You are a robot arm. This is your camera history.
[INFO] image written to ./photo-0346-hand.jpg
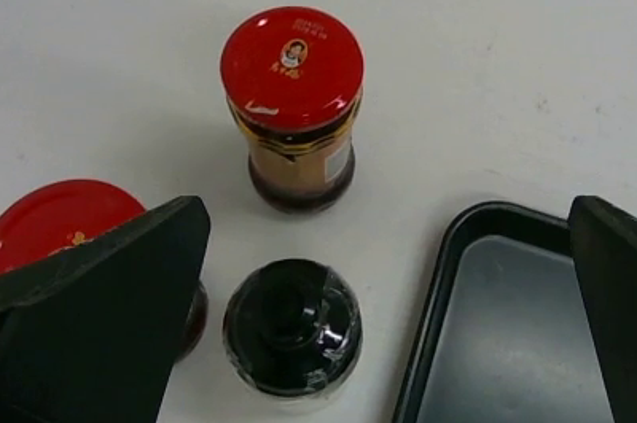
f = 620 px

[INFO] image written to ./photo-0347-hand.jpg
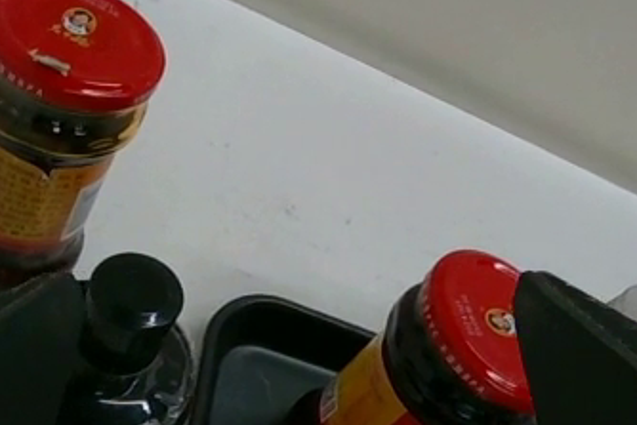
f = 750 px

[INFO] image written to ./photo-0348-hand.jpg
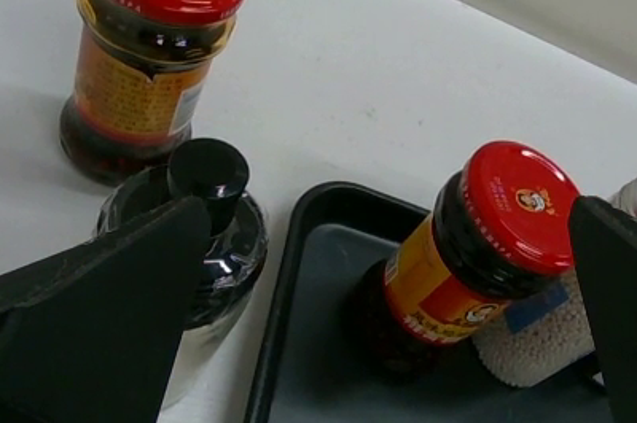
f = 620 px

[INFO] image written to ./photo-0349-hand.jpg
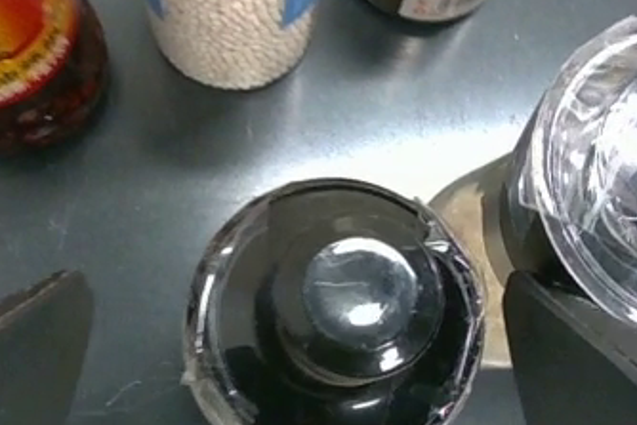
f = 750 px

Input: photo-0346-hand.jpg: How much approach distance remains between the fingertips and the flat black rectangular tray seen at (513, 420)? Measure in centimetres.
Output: 2.1cm
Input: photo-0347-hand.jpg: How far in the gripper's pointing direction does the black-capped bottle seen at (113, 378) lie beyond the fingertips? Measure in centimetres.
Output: 0.9cm
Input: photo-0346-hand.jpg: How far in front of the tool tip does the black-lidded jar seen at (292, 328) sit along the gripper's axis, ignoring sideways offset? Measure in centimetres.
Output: 1.7cm
